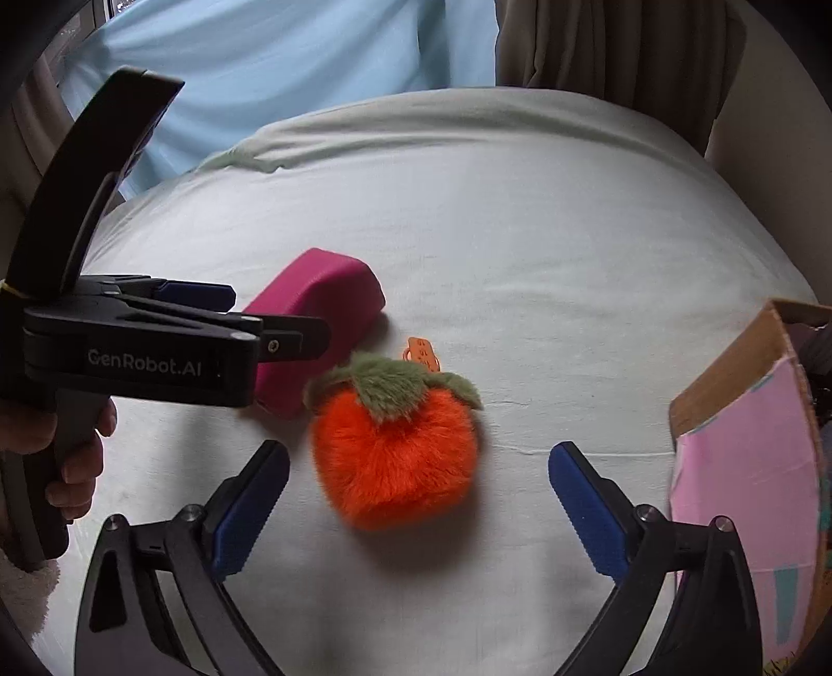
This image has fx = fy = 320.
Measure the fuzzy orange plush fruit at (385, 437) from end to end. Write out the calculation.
Real span ≈ 7.0 cm
Opposite edges: (311, 449), (475, 424)
Apparent span = √((475 - 311)² + (449 - 424)²) = 166 px
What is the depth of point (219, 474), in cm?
16.1
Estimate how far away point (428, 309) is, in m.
0.205
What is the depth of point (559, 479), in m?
0.103
